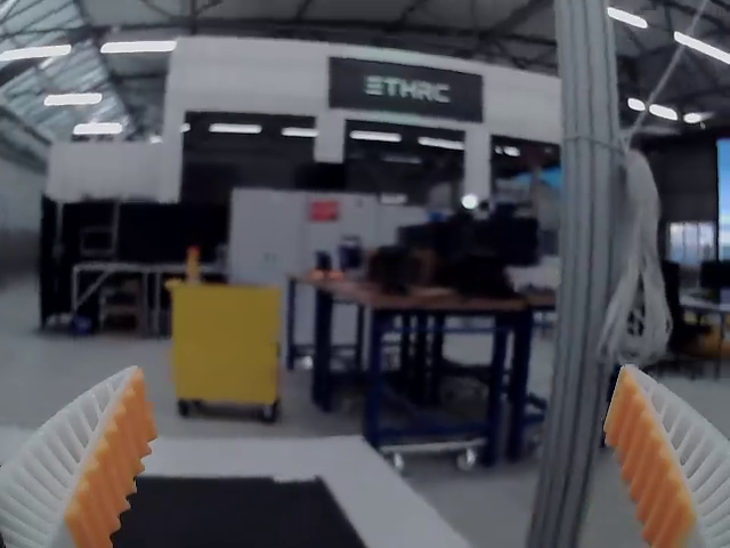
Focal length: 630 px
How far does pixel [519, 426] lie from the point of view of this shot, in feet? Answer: It's about 11.8 ft away.
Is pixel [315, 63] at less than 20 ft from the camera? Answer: no
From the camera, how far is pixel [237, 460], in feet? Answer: Roughly 3.4 ft.
